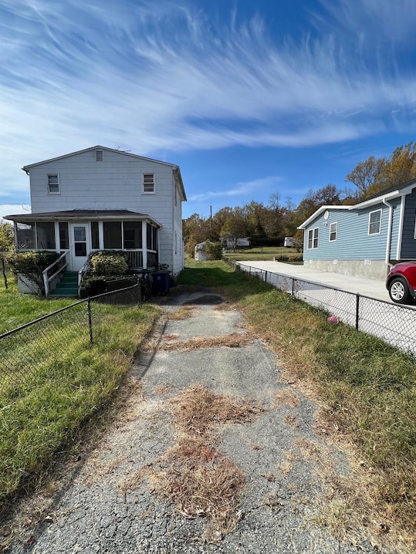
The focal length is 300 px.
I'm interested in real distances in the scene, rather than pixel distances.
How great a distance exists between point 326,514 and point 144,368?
3158 millimetres

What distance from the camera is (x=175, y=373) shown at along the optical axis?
444 cm

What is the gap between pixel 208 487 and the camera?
87.4 inches

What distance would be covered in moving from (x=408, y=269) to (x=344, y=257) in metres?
9.99

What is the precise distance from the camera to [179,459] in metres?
2.52

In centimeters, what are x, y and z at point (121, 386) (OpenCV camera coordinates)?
(-117, 147, 393)

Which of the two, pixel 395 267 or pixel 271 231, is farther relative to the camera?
pixel 271 231

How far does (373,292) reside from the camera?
10.5 meters

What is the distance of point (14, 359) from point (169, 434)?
3.16 meters

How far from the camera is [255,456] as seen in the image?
2.60m

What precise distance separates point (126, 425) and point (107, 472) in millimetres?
690

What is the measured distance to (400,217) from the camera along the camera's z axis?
1286 centimetres

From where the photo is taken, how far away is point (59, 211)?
14997 mm

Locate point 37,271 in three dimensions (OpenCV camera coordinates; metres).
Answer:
(-6.26, -0.17, 10.75)

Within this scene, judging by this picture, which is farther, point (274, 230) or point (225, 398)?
point (274, 230)

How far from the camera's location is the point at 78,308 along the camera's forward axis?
24.2 feet

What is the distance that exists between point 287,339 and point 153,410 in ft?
10.1

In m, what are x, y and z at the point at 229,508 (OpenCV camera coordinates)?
(0.15, 1.62, 2.05)

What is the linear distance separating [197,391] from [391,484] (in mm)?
2199

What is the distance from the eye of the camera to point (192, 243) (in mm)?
45027

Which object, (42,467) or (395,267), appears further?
(395,267)

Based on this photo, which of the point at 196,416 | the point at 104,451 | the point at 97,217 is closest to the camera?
the point at 104,451

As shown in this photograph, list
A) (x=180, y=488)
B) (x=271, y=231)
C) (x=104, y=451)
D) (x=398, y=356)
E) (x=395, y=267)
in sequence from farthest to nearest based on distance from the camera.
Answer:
(x=271, y=231) > (x=395, y=267) > (x=398, y=356) > (x=104, y=451) > (x=180, y=488)
